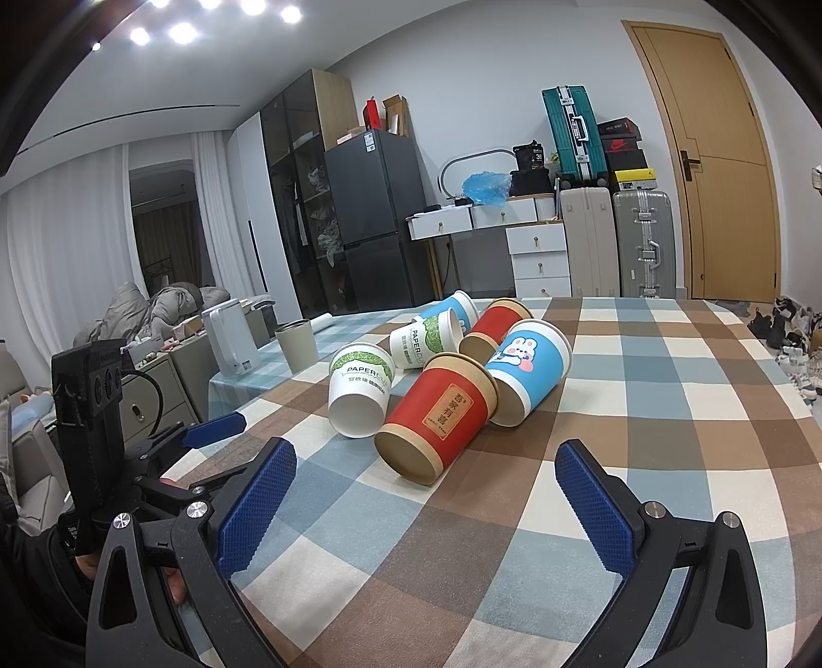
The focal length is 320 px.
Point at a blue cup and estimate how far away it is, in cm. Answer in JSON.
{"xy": [532, 360], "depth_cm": 27.6}
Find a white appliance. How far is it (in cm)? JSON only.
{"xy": [229, 335], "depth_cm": 88.0}
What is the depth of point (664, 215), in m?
1.405
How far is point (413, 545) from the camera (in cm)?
18.1
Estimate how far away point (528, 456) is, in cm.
24.2
